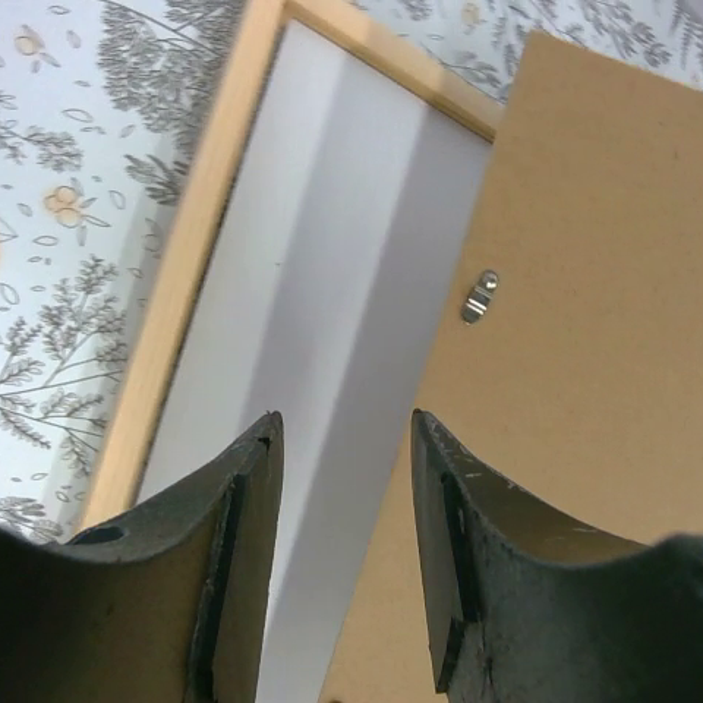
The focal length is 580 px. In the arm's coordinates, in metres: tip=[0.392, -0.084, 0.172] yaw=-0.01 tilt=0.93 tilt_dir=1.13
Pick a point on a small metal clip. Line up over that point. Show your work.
Small metal clip: pixel (479, 299)
Where the gripper would land: (194, 379)
Gap right in the image ≈ 0.082 m
Gap up in the image ≈ 0.037 m
Image right, in the arm's axes = (cos(yaw), sin(yaw)) = (cos(-0.01), sin(-0.01)) = (1.000, -0.010)
Image up, in the arm's axes = (-sin(yaw), cos(yaw)) = (0.010, 1.000)
Move = gap right * image right + gap up * image up = 0.082 * (1.000, -0.010) + 0.037 * (0.010, 1.000) = (0.082, 0.036) m
Goal = tip + move = (0.392, -0.084) + (0.082, 0.036) = (0.474, -0.048) m
Distance to move = sqrt(0.082^2 + 0.036^2) = 0.090 m
Lined up already (within 0.02 m)? 0.090 >= 0.02, so no
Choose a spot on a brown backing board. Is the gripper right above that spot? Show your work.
Brown backing board: pixel (631, 377)
Where the gripper would land: (194, 379)
Gap right in the image ≈ 0.139 m
Gap up in the image ≈ 0.006 m
Image right, in the arm's axes = (cos(yaw), sin(yaw)) = (cos(-0.01), sin(-0.01)) = (1.000, -0.010)
Image up, in the arm's axes = (-sin(yaw), cos(yaw)) = (0.010, 1.000)
Move = gap right * image right + gap up * image up = 0.139 * (1.000, -0.010) + 0.006 * (0.010, 1.000) = (0.139, 0.005) m
Goal = tip + move = (0.392, -0.084) + (0.139, 0.005) = (0.531, -0.079) m
Distance to move = sqrt(0.139^2 + 0.005^2) = 0.139 m
Lined up (within 0.02 m)? 0.139 >= 0.02, so no
